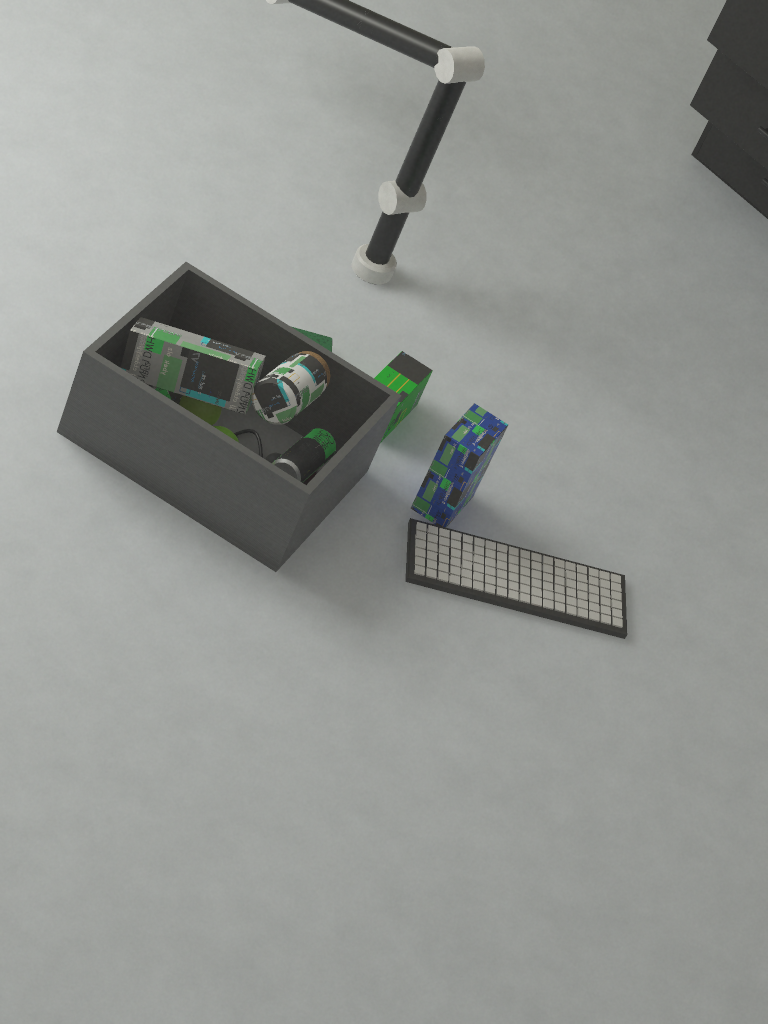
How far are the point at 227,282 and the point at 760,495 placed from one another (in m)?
0.961

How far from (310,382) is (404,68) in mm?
1209

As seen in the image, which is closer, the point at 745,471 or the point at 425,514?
the point at 425,514

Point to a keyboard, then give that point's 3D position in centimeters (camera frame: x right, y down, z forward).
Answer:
[516,578], at (20.4, 10.3, 405.6)

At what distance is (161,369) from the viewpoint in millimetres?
3927

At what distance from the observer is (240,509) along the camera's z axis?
388.8 cm

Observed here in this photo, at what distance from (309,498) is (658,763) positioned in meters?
0.653

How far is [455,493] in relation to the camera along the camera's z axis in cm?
405.4

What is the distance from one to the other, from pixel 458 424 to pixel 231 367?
1.215 feet

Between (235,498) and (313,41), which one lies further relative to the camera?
(313,41)

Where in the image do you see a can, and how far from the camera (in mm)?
[307, 454], 3978 mm

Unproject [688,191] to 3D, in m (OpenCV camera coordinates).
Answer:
(0.577, -0.607, 4.981)

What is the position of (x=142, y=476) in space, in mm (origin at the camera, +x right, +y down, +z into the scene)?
(-362, -53, 3945)

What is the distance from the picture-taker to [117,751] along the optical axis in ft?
11.763

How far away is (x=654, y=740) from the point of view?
393.1 centimetres

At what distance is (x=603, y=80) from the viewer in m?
5.156

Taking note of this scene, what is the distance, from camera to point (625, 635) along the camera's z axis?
4.056 metres

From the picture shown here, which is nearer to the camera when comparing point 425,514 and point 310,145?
point 425,514

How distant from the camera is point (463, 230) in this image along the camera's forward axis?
4666 mm
